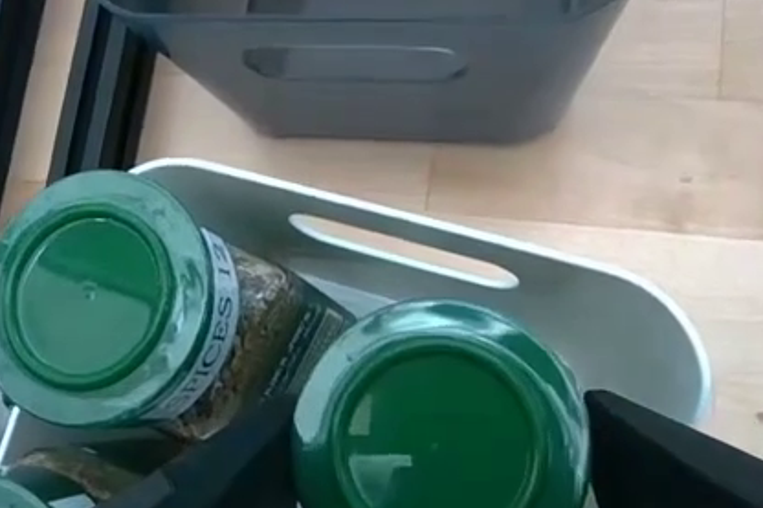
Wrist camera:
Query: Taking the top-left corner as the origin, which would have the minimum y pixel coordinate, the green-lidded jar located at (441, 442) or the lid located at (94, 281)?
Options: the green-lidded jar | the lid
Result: the lid
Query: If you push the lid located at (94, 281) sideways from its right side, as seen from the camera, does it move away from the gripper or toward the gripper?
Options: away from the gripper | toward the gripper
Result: away from the gripper
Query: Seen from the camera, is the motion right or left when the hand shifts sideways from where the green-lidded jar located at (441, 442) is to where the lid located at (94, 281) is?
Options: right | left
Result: left
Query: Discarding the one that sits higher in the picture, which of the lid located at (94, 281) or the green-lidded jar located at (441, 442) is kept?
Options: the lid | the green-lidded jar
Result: the green-lidded jar
